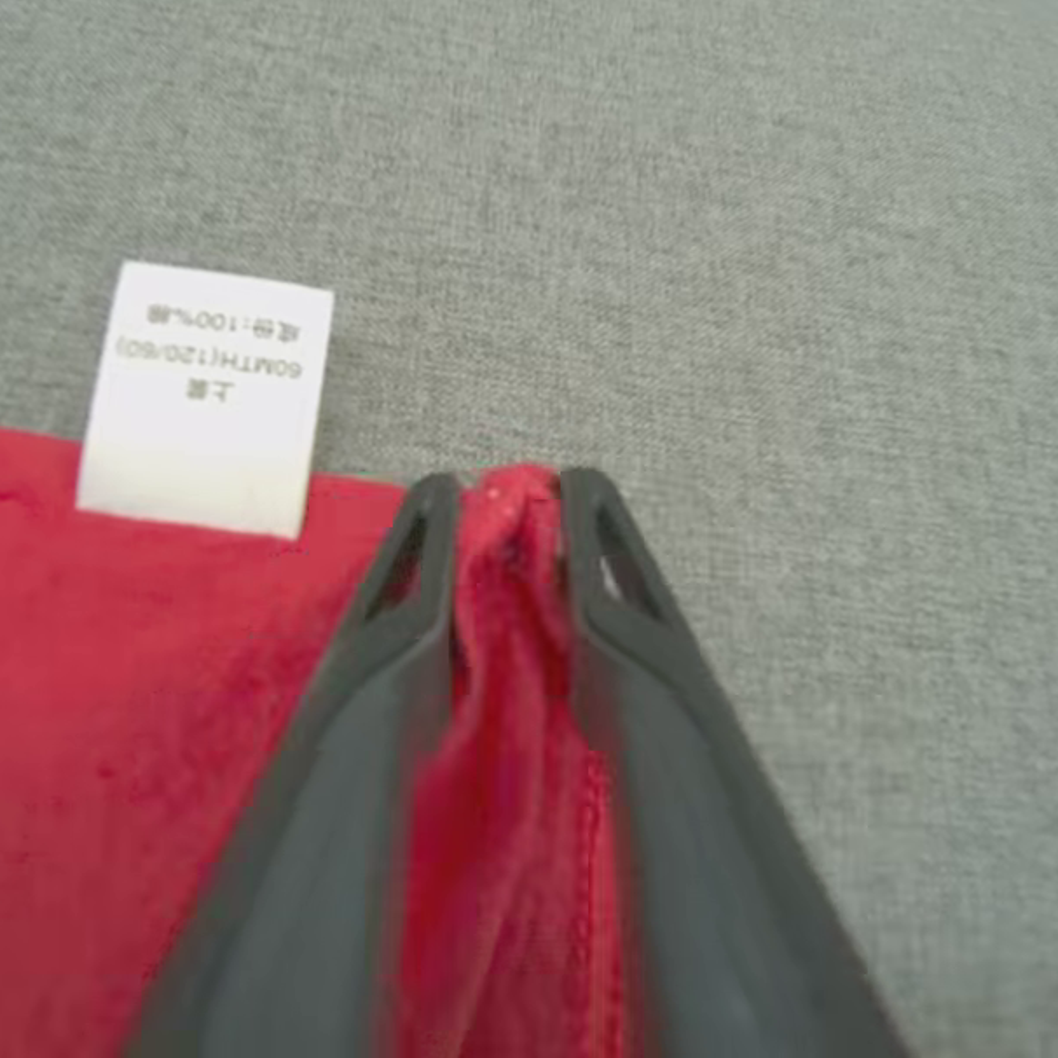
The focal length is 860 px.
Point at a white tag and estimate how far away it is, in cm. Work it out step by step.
Position in the image: (217, 339)
Edges: (187, 523), (222, 274)
Span in pixels = √((222 - 187)² + (523 - 274)²) = 251 px
True span ≈ 3.0 cm
Depth = focal length × true span / span in pixels = 860 × 3.0 / 251 = 10.3 cm
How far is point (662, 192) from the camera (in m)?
0.15
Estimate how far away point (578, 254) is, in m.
0.14
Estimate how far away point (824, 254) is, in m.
0.15
